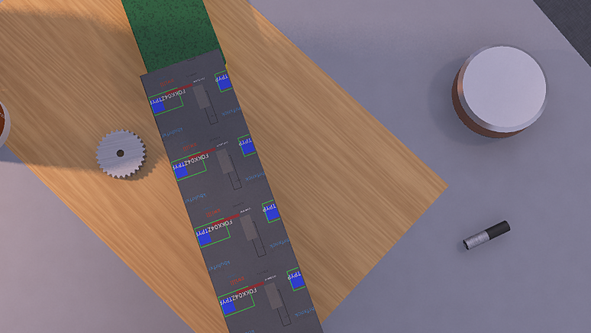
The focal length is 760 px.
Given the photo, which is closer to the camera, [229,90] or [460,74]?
[229,90]

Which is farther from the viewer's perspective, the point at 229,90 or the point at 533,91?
the point at 533,91

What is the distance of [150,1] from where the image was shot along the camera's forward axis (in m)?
0.714

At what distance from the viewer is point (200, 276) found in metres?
0.704

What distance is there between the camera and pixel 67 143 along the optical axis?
0.725m

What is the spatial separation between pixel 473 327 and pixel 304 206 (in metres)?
0.191

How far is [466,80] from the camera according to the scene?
0.701 m

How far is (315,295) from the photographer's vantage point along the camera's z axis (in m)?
0.701

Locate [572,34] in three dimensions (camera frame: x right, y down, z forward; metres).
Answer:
(0.563, -0.268, 1.548)

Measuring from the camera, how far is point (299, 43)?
74.4cm

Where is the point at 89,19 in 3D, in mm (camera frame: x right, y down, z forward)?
(-201, -143, 747)

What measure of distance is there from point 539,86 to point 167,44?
1.132ft

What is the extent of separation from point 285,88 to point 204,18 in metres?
0.101

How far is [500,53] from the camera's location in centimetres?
70.6

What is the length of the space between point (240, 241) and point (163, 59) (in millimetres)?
247

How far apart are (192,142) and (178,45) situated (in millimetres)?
195

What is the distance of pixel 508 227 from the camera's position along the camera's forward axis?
70.3cm

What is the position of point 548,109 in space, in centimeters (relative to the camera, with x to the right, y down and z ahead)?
(24.4, -5.5, 73.3)

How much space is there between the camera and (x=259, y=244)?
528mm

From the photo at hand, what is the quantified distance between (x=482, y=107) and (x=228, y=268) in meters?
0.304
